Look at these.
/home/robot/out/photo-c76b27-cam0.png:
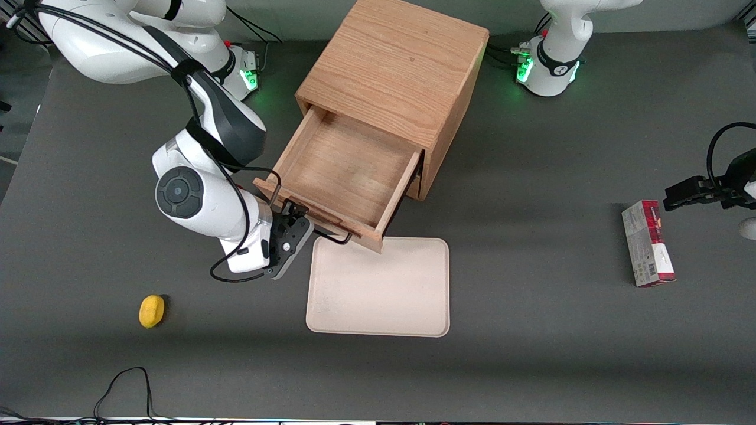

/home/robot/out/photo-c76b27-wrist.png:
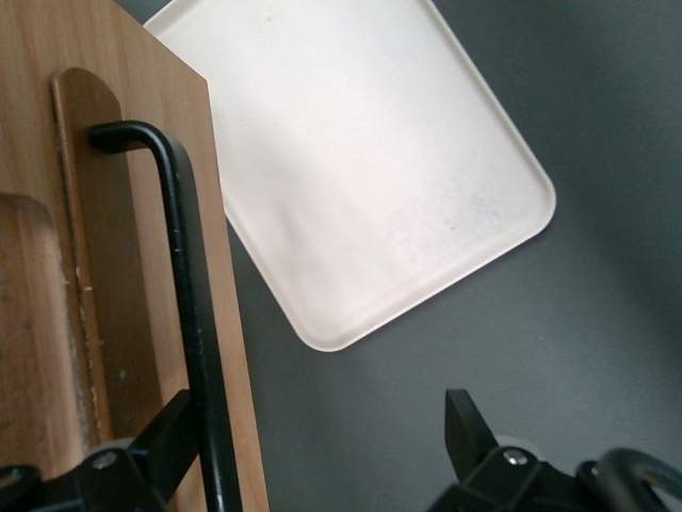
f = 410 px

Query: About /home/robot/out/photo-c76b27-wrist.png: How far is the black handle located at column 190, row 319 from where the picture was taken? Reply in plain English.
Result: I'd estimate 5.3in.
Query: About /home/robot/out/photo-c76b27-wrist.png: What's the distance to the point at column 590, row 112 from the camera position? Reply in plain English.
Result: The point at column 590, row 112 sits about 14.2in away.
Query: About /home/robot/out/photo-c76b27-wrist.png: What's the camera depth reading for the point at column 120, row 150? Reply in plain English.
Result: About 5.9in from the camera.
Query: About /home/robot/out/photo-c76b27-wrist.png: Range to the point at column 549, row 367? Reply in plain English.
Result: It's about 14.8in away.
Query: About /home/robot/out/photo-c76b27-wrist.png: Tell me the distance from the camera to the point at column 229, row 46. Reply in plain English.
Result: Looks like 16.3in.
